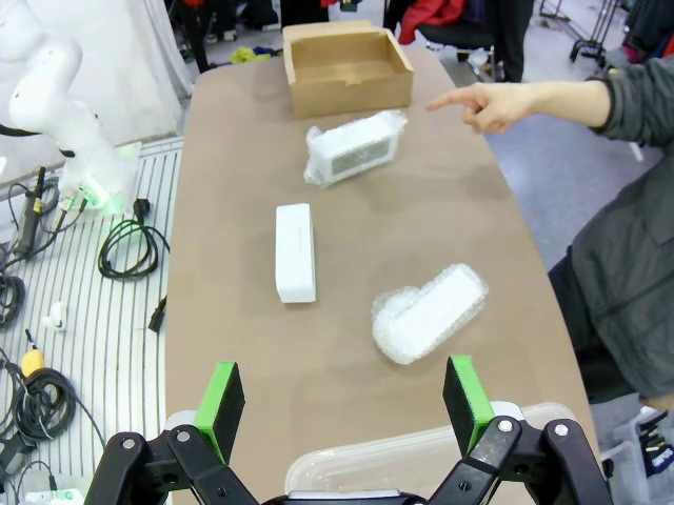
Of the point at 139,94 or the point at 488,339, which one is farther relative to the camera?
the point at 139,94

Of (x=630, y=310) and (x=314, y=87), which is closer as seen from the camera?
(x=630, y=310)

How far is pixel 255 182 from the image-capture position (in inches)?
25.95

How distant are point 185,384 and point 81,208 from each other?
21.85 inches

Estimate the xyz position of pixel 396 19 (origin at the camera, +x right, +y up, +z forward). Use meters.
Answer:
(0.367, 1.502, 2.052)

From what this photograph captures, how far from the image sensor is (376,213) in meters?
0.619

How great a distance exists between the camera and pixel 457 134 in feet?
2.318

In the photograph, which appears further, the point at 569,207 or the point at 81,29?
the point at 569,207

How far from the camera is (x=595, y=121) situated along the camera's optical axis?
48.8 cm

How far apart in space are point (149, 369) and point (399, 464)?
1.549 feet

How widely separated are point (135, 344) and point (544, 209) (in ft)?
6.095

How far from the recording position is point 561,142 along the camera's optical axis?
1994mm

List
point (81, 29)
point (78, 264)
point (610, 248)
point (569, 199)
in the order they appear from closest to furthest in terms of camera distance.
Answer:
1. point (610, 248)
2. point (78, 264)
3. point (81, 29)
4. point (569, 199)

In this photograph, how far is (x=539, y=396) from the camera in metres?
0.465

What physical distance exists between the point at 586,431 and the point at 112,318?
85.8cm

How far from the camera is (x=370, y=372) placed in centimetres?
49.5

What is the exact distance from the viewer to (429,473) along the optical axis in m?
0.426

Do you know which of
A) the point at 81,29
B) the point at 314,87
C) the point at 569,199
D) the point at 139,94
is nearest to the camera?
the point at 314,87

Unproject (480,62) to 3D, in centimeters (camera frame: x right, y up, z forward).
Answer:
(102.3, 141.7, 237.0)

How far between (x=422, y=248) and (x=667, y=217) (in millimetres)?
400

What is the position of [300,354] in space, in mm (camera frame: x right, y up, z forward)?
(-50, -126, 510)

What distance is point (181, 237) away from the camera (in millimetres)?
609

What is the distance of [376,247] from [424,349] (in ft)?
0.662
